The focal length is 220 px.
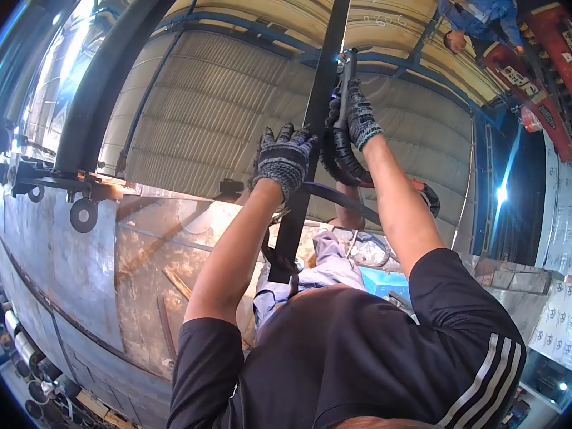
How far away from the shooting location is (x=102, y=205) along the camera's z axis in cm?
136.3

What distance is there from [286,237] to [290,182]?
0.499ft

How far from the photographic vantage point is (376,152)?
39.2 centimetres

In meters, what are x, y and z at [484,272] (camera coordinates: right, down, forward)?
(2.104, 0.649, 1.557)

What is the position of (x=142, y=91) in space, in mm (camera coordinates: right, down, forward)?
(-545, -452, 590)

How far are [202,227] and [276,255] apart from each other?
106.1cm

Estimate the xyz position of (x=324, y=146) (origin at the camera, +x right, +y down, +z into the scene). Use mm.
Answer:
(104, -184, 566)

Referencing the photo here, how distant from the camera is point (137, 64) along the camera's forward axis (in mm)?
499

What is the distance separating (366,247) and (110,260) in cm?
208.3

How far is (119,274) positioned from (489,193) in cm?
334.6

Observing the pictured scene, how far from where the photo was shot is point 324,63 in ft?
1.579

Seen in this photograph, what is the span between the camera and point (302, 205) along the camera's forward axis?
0.504 m

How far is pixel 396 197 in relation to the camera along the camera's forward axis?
358 millimetres

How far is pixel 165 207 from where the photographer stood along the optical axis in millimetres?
1407

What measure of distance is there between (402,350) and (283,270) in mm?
382

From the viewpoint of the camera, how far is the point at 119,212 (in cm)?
141.1

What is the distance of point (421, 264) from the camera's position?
26.5 centimetres
